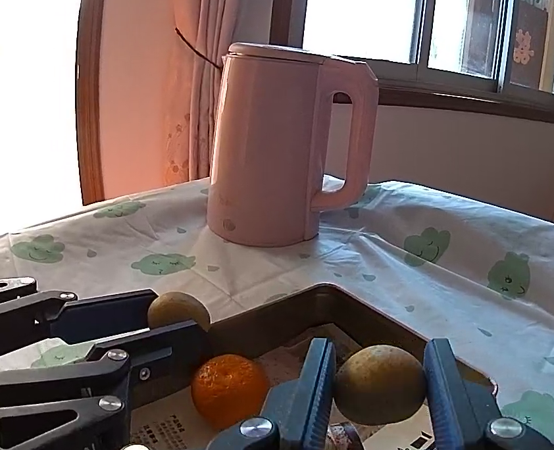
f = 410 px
How far away from the viewer does the orange located at (229, 389) sit? In inches, please.
Answer:
8.1
Tell me the distance between the camera and the spot at (293, 434). In inches, please.
Answer:
3.0
i need the depth for the spot at (493, 250)
In inches, please.
Answer:
14.4
If I'm looking through this camera, how far away is the spot at (376, 93)? In inches, please.
Answer:
15.2
what depth is the spot at (542, 74) at
In inches, please.
Answer:
67.4
